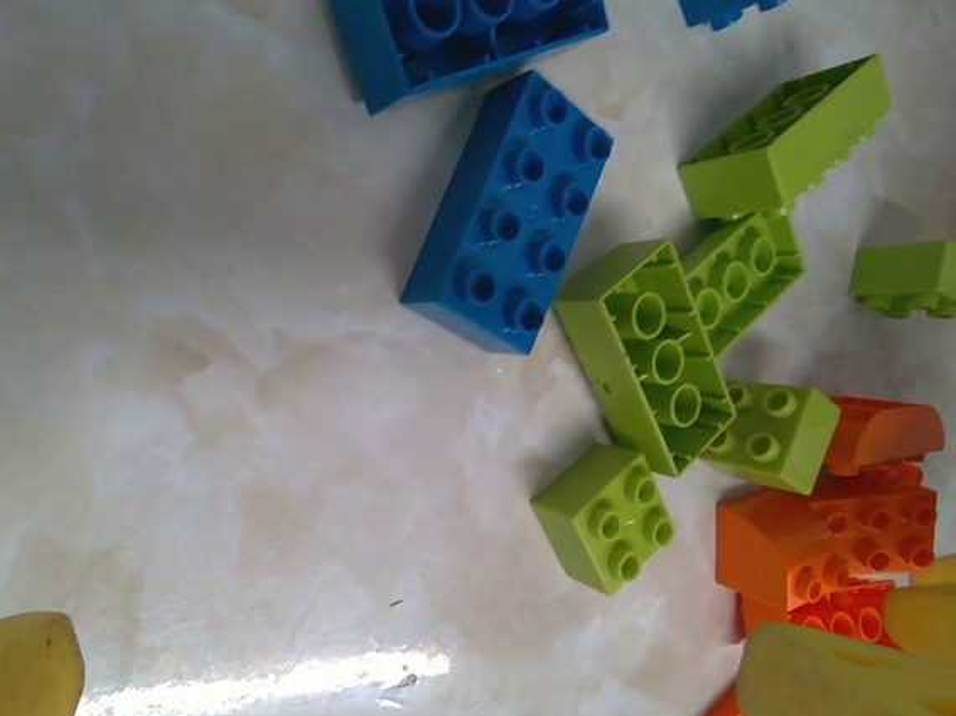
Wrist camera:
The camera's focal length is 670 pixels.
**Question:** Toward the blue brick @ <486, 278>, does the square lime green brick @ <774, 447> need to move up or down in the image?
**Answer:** Up.

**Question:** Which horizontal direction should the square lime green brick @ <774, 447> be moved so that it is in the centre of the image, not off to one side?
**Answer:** Left.

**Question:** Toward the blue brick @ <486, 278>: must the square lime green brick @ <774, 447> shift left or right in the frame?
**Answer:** Left.

